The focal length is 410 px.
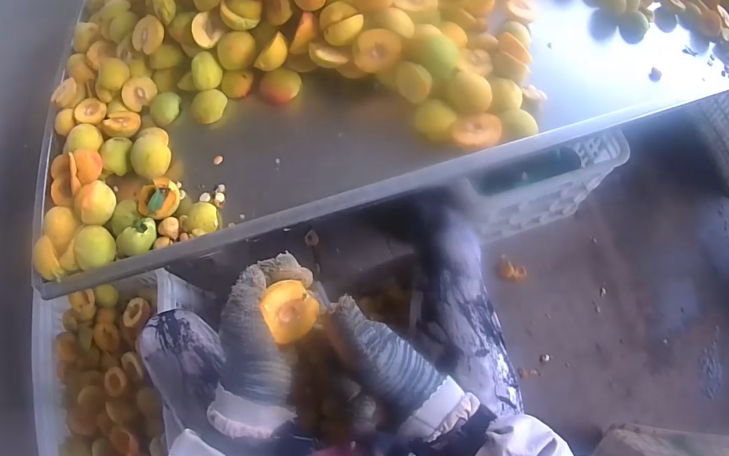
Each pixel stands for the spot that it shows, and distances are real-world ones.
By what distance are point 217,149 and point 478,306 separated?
0.427 m

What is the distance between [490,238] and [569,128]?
385mm

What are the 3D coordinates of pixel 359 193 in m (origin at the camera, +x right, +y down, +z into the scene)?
(-0.006, -0.040, 0.478)

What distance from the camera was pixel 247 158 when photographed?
56.9 centimetres

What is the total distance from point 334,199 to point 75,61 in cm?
60.3

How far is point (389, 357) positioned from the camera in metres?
0.322

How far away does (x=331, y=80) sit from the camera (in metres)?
0.616

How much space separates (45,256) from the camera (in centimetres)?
45.9

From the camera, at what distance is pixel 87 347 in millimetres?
640

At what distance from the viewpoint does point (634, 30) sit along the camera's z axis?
1.991ft

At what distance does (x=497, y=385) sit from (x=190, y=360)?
36.6 centimetres

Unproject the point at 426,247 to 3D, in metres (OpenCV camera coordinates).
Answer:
(0.078, 0.025, 0.513)

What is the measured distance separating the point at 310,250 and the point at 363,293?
0.299m

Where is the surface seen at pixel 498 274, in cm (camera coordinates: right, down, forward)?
(29.2, 10.4, 86.5)

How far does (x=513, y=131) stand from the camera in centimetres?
50.1

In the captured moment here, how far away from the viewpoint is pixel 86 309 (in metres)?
0.691

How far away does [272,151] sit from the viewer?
22.61 inches
